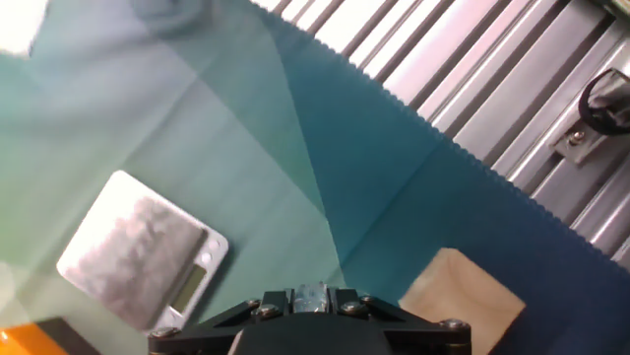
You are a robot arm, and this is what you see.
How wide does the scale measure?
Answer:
It measures about 0.127 m.
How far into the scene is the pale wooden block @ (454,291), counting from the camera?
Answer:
0.312 m from the camera.
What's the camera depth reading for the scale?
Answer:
Roughly 0.388 m from the viewpoint.
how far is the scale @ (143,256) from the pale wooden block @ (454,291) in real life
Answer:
Close to 0.259 m.
